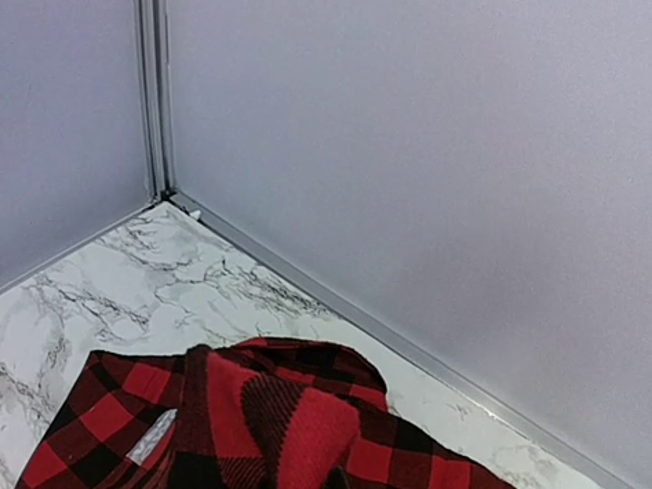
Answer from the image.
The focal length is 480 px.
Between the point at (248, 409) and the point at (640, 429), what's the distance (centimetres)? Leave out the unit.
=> 45
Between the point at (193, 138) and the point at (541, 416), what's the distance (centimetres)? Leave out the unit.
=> 55
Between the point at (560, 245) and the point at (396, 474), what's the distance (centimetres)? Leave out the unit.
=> 24
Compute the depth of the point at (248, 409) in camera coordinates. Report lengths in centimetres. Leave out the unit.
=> 10
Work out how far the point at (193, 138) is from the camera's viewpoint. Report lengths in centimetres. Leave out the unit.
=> 62
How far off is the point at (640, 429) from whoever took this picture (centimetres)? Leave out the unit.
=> 37
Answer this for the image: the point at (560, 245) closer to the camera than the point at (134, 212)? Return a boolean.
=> true
